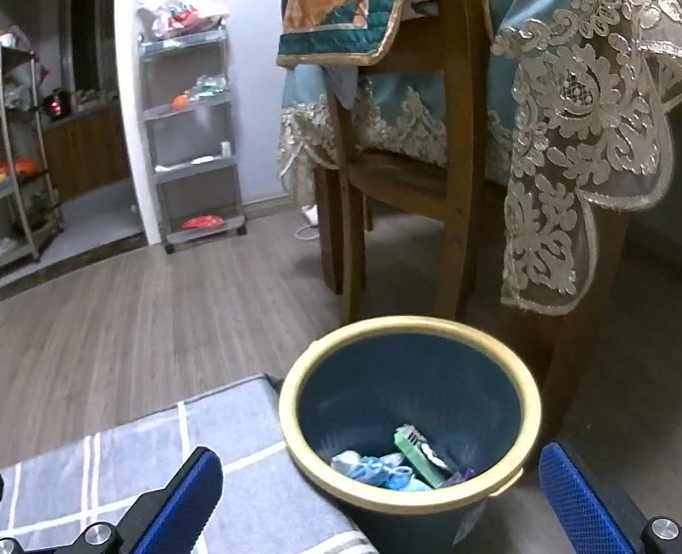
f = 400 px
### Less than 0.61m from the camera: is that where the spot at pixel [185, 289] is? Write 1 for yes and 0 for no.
0

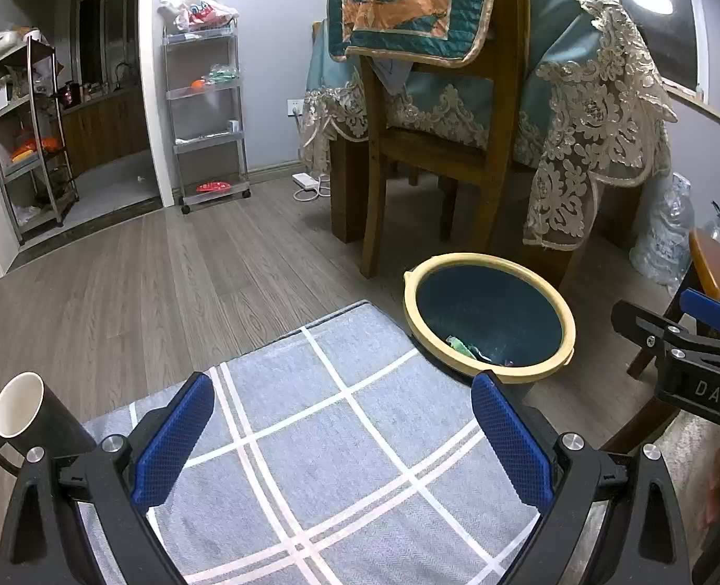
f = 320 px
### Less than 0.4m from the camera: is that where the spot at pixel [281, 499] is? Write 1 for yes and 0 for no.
1

